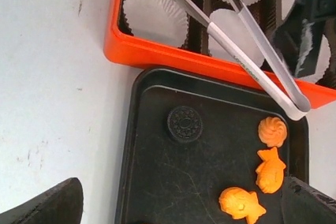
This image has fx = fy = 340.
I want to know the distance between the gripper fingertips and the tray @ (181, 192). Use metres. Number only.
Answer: 0.24
